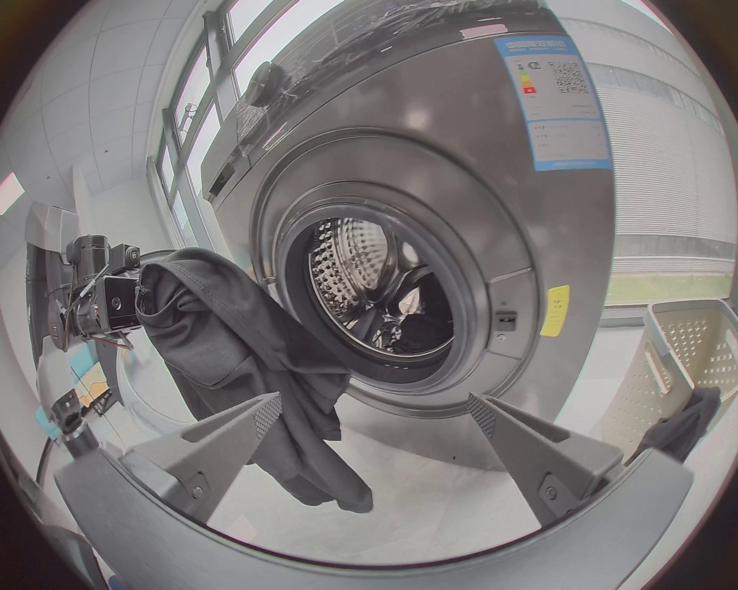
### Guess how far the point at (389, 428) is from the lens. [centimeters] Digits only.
41.8

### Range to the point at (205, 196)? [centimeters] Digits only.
31.7

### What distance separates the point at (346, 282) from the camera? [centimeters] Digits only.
61.7

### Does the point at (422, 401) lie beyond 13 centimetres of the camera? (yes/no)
Yes

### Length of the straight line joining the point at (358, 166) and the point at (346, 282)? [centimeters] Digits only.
45.3

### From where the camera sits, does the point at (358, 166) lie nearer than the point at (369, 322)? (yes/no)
Yes

